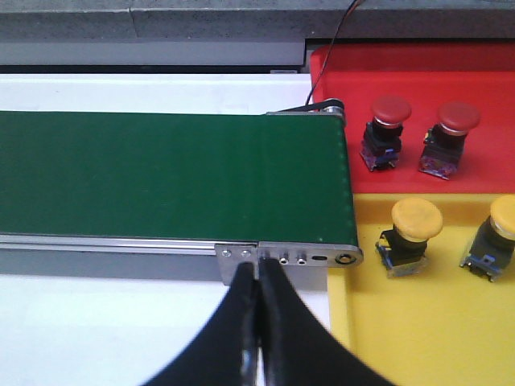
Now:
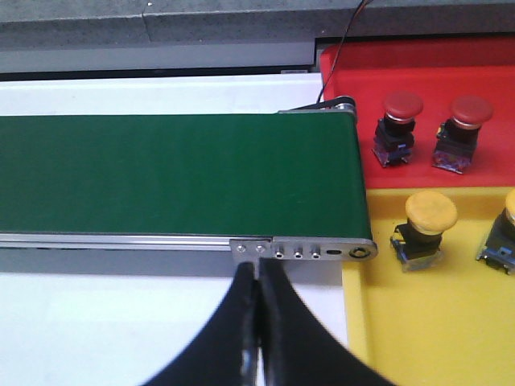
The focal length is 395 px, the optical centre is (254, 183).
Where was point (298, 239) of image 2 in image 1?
[284, 244]
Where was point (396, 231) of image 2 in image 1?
[382, 237]
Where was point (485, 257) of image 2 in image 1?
[469, 264]
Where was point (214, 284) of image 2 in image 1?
[199, 288]
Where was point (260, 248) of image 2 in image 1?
[245, 252]
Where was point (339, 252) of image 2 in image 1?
[325, 258]
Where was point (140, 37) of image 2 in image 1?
[127, 32]
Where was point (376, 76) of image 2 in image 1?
[365, 79]
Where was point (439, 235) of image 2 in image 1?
[425, 242]
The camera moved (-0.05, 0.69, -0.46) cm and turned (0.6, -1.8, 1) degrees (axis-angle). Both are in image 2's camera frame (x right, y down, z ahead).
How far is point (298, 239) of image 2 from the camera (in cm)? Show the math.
In image 1: (284, 244)
Lens distortion: small
Corrected for the turn = (284, 244) rotated by (-0.6, 1.8, -1) degrees = (298, 248)
Shift in y = 248 − 239 = 9 px, too small to triangulate
Estimated depth ≈ 30.6 cm
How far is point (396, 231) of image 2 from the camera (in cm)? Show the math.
In image 1: (382, 237)
Lens distortion: small
Corrected for the turn = (382, 237) rotated by (-0.6, 1.8, -1) degrees = (397, 239)
Shift in y = 239 − 231 = 8 px, too small to triangulate
Estimated depth ≈ 34.2 cm
